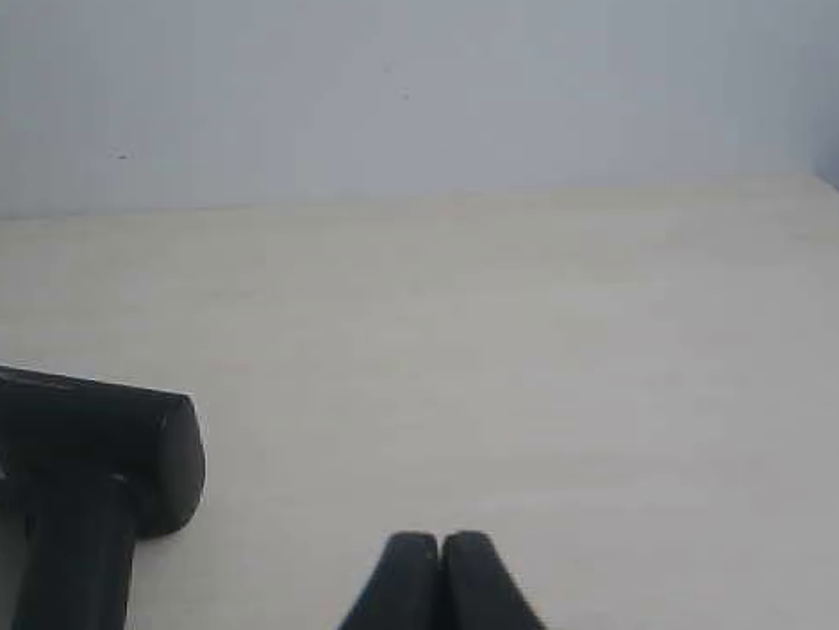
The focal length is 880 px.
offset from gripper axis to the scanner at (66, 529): left: 14 cm, then down: 10 cm
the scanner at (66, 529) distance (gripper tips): 25 cm
